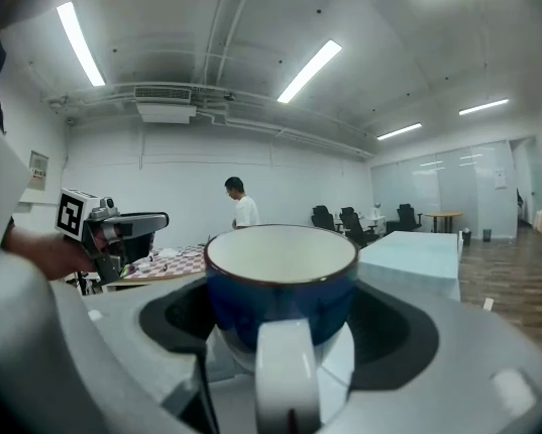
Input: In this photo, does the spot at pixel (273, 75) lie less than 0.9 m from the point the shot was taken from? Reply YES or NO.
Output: NO
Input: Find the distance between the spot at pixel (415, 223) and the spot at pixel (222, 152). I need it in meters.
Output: 5.62 m
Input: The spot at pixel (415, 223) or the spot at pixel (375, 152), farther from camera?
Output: the spot at pixel (375, 152)
